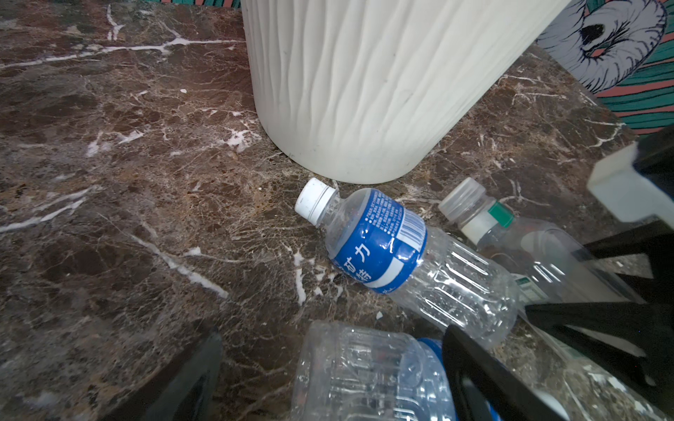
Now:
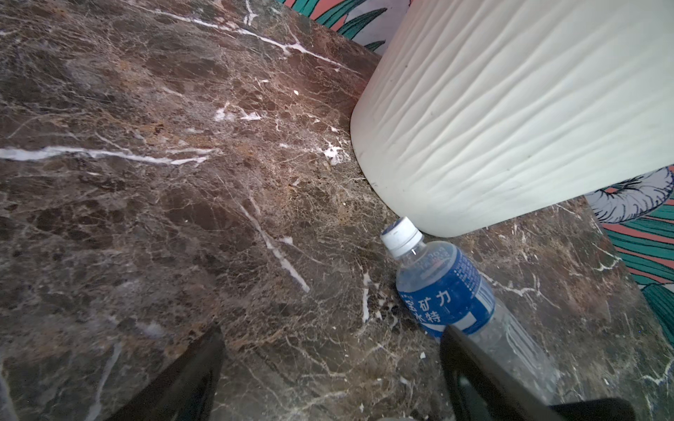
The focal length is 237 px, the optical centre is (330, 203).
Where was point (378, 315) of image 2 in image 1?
[318, 291]
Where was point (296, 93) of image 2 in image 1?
[183, 91]
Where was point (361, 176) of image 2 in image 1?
[277, 151]
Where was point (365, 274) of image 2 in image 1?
[296, 253]
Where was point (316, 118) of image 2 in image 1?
[212, 109]
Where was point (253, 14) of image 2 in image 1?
[118, 26]
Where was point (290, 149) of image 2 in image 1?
[184, 154]
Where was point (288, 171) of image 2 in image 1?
[184, 178]
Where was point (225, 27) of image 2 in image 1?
[86, 52]
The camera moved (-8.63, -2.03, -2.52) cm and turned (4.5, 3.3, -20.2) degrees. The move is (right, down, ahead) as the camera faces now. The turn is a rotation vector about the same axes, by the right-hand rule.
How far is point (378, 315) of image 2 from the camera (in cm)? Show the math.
In image 1: (318, 291)
Lens distortion: small, but non-square pixels can throw off triangulation
Depth by eye: about 20.5 cm
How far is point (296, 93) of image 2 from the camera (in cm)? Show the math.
In image 1: (183, 91)
Lens distortion: small, but non-square pixels can throw off triangulation
Depth by eye: about 28.0 cm
